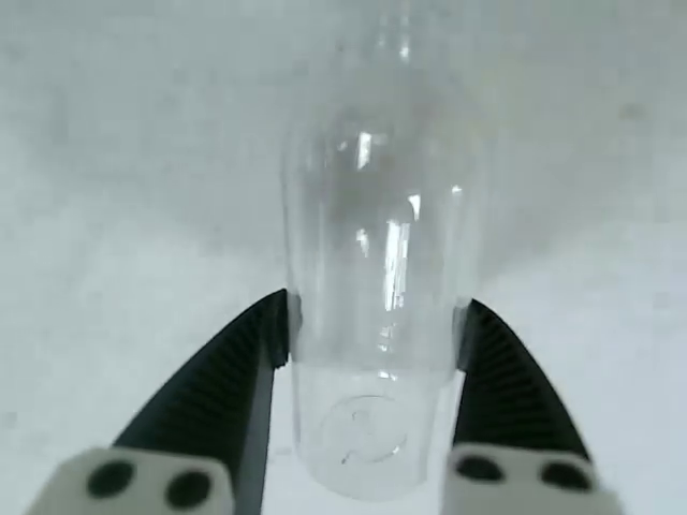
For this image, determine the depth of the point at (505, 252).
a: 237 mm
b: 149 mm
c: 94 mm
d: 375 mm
b: 149 mm
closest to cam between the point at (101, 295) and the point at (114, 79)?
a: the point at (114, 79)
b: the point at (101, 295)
a: the point at (114, 79)
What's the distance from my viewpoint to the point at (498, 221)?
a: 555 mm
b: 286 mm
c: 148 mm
c: 148 mm
